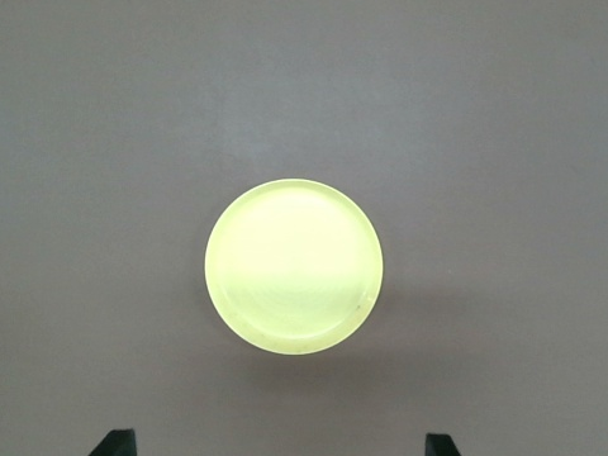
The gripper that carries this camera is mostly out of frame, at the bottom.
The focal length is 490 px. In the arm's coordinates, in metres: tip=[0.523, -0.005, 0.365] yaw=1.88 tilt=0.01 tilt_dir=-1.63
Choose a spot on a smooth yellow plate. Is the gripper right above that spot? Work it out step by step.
Smooth yellow plate: pixel (293, 260)
Spot straight below the gripper: (305, 281)
Gap right in the image ≈ -0.013 m
Gap up in the image ≈ 0.023 m
Image right, in the arm's axes = (cos(yaw), sin(yaw)) = (cos(1.88), sin(1.88)) = (-0.304, 0.953)
Image up, in the arm's axes = (-sin(yaw), cos(yaw)) = (-0.953, -0.304)
Move = gap right * image right + gap up * image up = -0.013 * (-0.304, 0.953) + 0.023 * (-0.953, -0.304) = (-0.018, -0.019) m
New position = tip + move = (0.523, -0.005) + (-0.018, -0.019) = (0.505, -0.024) m
Length of the move = sqrt((-0.018)^2 + (-0.019)^2) = 0.026 m
Lined up (within 0.02 m)? 0.026 >= 0.02, so no
